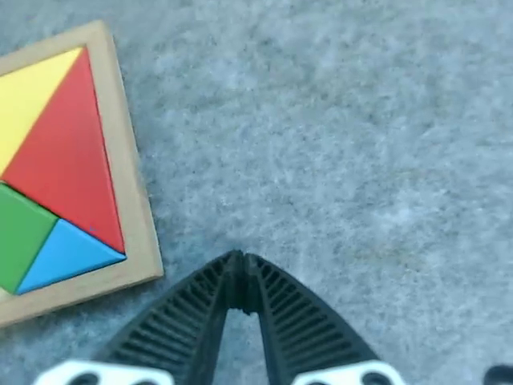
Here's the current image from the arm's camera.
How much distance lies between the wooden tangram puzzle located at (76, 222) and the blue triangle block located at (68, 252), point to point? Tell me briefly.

It's about 1.2 centimetres.

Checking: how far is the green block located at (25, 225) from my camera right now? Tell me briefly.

15.0 centimetres.

